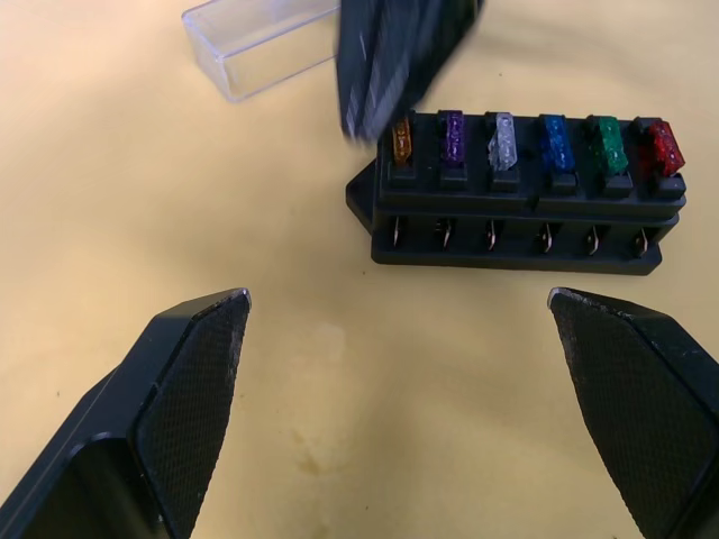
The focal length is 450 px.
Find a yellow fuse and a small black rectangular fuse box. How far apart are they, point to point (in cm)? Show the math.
Yellow fuse: pixel (400, 131), depth ≈ 13.7 cm
Small black rectangular fuse box: pixel (585, 193), depth ≈ 13.5 cm
Offset in the image plane ≈ 6.0 cm
Depth offset = 13.7 − 13.5 = 0.2 cm
Distance = √(offset in the image plane² + depth offset²) = √(6.0² + 0.2²) = 6.0 cm
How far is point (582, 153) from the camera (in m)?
0.14
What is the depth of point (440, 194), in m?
0.13
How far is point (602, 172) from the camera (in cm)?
13.5
